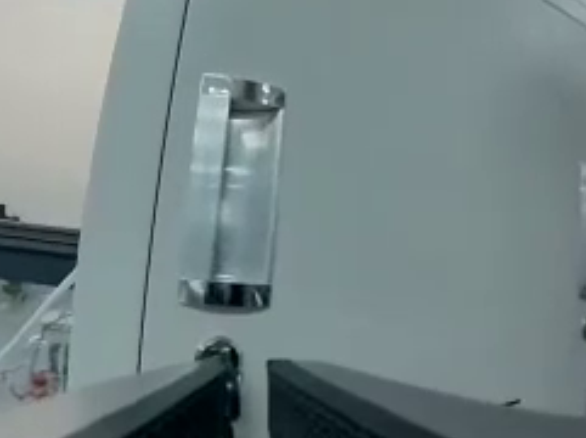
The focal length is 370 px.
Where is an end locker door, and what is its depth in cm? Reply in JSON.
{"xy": [424, 132], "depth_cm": 19.9}
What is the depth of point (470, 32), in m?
0.222
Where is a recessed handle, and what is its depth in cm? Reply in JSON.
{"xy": [234, 195], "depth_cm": 16.7}
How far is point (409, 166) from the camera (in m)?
0.193
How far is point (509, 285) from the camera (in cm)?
20.1
